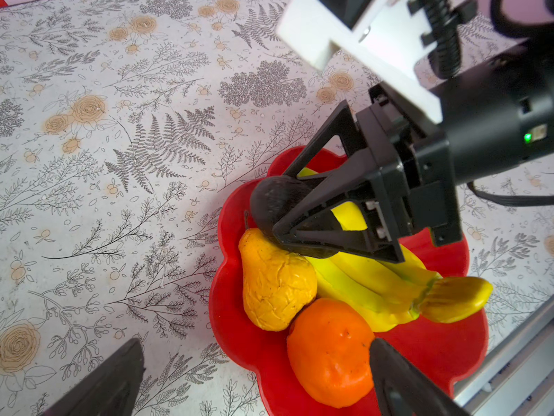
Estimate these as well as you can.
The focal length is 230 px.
- How far apart are the black avocado at (273, 205) and the bumpy pear at (273, 285) in real space, point to point?
- about 2.3 inches
- is the camera less than 4 inches away from the bumpy pear at (273, 285)
- no
- Which is at less depth: the red scalloped fruit bowl at (439, 345) or the black avocado at (273, 205)?
- the black avocado
- is the orange at (329, 356) further away than 5 inches from cam
- yes
- Nearer to camera: the spot at (159, 155), or the spot at (48, 389)?
- the spot at (48, 389)
- What's the camera depth reading for the spot at (5, 211)?
- about 9.2 inches
- The spot at (466, 290) is less than 10 inches from camera, true?
- yes
- Tell me how far into the scene the spot at (117, 397) sits, measured from the camera.
- about 2.9 inches
